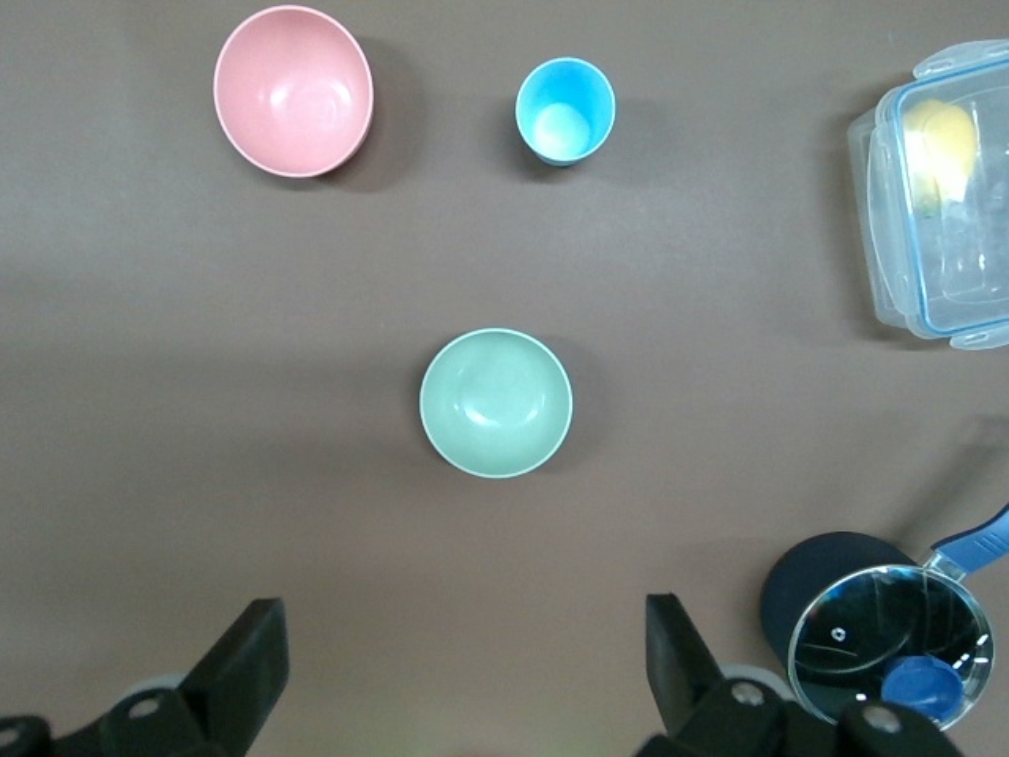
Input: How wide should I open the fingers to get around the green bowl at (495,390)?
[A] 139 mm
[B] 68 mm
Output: [A]
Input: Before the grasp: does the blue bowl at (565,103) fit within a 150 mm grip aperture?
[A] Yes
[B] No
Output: [A]
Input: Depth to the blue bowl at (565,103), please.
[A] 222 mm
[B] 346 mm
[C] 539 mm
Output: [C]
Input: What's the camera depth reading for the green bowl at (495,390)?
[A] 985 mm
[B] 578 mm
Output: [B]
